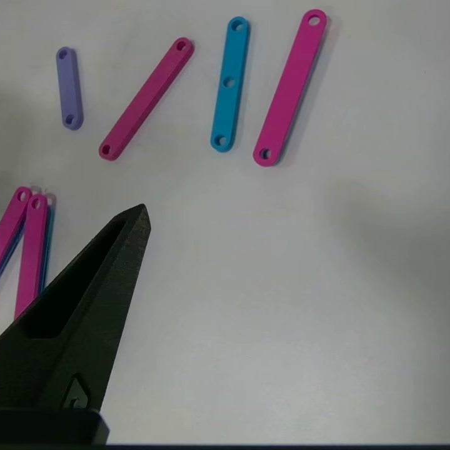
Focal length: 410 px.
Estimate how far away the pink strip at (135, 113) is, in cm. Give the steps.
Real size ≈ 12.8 cm
Opposite edges: (104, 158), (189, 40)
Size in the image = √((189 − 104)² + (158 − 40)²) = 145 px
Distance from the camera = focal length × real size / size in the image = 410 × 12.8 / 145 = 36.2 cm
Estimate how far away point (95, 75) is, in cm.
38.7
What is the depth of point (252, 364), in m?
0.297
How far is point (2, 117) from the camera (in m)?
0.413
